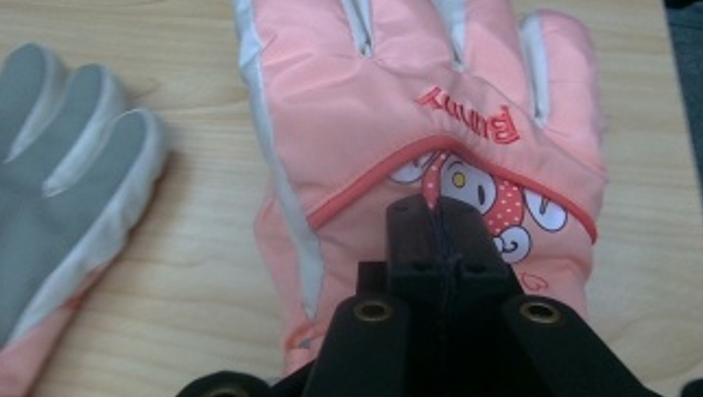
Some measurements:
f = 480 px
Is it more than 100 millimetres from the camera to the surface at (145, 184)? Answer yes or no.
Yes
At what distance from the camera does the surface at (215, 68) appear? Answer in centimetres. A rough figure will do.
26 centimetres
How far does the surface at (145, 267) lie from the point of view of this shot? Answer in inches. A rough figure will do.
8 inches
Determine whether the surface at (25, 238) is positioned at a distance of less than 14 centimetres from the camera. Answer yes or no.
No
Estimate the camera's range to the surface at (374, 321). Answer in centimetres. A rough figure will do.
7 centimetres
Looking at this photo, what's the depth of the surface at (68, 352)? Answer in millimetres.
193 millimetres
